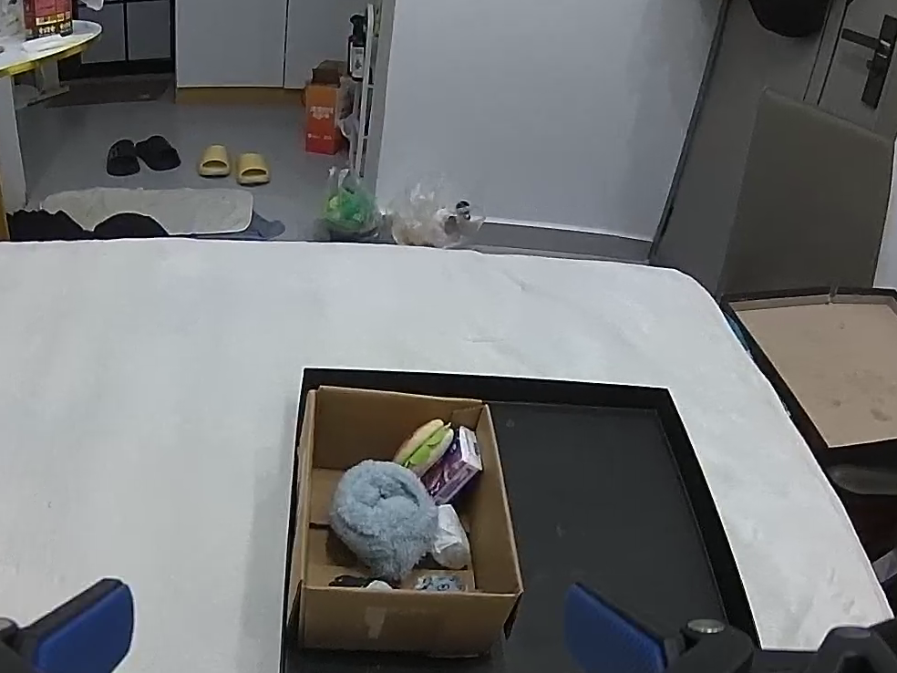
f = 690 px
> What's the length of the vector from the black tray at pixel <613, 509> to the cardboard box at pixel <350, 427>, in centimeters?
about 26.7 cm
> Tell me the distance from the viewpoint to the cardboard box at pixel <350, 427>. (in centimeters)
about 58.6 cm
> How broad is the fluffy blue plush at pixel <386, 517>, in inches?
about 3.5 in
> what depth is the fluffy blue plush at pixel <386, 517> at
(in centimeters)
about 51.1 cm
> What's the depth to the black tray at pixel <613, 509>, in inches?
about 24.4 in
